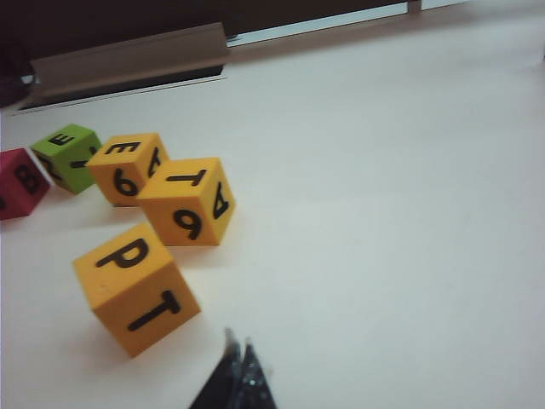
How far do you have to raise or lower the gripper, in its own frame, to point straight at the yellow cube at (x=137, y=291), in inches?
3.0 inches down.

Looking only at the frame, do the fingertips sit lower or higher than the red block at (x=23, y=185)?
Lower.

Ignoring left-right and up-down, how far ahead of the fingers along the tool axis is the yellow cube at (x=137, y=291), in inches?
3.8 inches.

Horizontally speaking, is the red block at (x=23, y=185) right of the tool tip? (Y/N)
N.

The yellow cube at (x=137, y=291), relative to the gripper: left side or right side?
Left.

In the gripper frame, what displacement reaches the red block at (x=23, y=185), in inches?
10.0 inches to the left / 4.3 inches down / 10.9 inches forward.

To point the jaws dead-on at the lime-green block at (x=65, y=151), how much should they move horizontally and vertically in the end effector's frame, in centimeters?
20.8 centimeters to the left / 7.6 centimeters down.

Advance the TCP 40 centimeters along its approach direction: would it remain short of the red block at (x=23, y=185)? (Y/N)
N.

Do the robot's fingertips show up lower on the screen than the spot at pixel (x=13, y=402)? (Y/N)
N.

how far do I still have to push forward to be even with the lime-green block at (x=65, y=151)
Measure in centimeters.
29.0 centimeters.

